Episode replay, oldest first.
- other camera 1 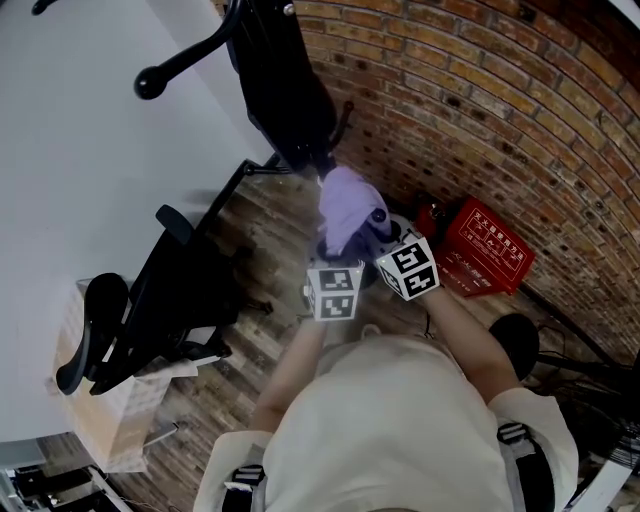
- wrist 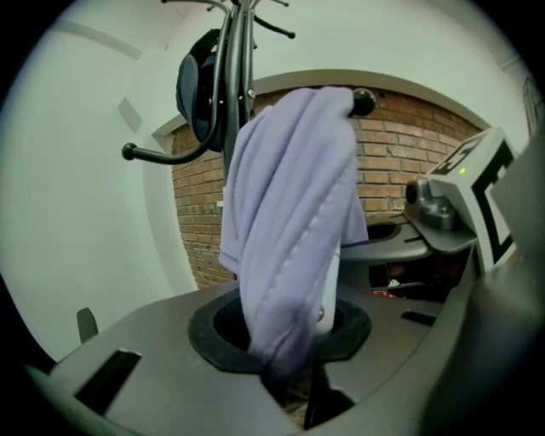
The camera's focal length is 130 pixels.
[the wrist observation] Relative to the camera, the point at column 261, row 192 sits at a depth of 6.9 cm.
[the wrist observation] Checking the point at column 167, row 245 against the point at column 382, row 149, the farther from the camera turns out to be the point at column 167, row 245.
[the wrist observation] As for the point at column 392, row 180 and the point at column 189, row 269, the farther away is the point at column 189, row 269.
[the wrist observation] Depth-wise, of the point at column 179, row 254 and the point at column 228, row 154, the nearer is the point at column 228, row 154.
